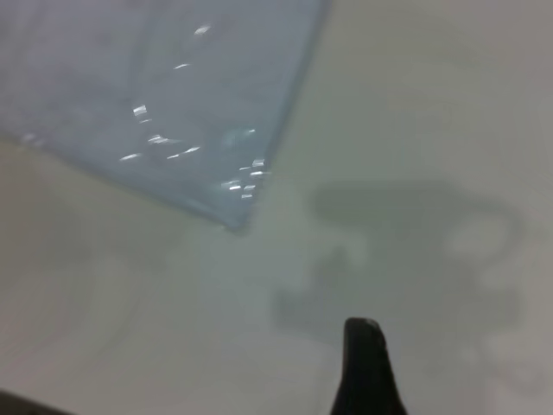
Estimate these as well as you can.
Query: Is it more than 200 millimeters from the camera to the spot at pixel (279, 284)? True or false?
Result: True.
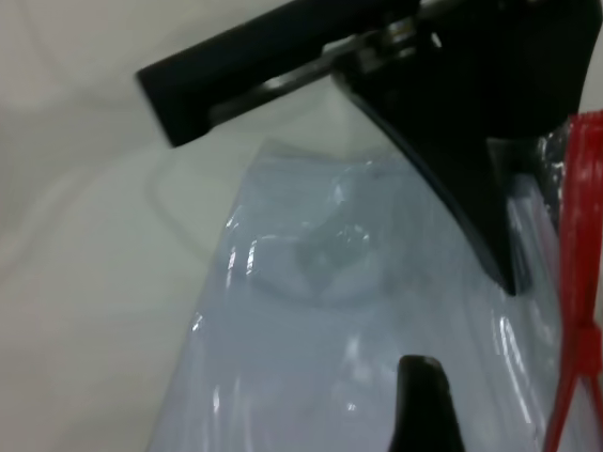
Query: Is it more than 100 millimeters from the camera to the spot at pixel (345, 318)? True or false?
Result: True.
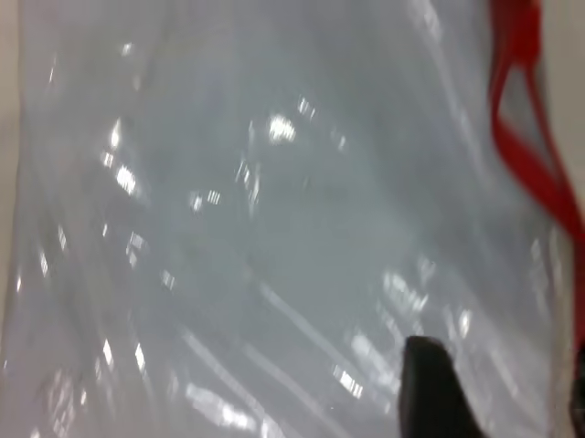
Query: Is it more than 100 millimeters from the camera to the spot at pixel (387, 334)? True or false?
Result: True.
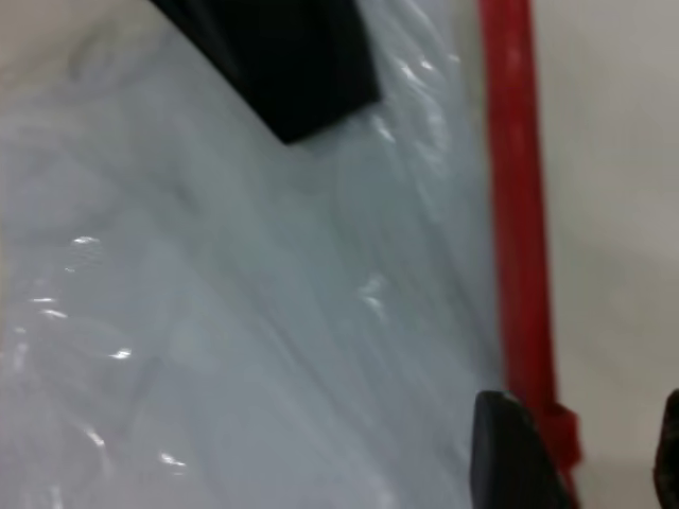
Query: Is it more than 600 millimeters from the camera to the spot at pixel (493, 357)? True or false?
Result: False.
